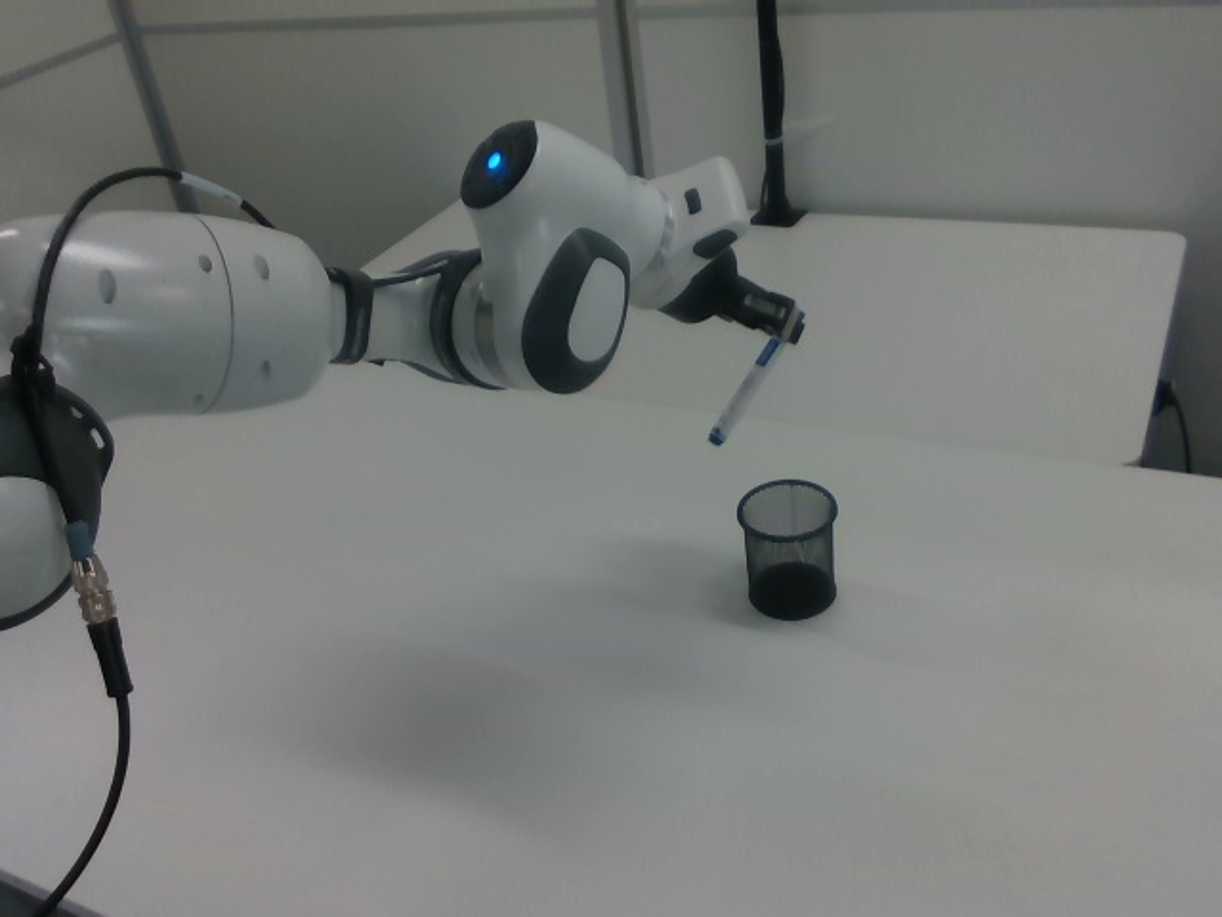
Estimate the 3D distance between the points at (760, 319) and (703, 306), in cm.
8.3
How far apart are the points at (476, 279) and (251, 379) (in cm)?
22.8
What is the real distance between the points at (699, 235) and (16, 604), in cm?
50.9
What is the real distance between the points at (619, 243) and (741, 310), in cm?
15.6
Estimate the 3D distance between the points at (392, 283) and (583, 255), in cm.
14.4
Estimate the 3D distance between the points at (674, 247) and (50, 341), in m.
0.435
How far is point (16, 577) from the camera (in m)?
0.508
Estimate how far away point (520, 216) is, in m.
0.758
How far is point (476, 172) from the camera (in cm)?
77.8
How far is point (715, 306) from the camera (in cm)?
91.0
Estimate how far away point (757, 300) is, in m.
0.926
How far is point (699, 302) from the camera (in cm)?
90.0
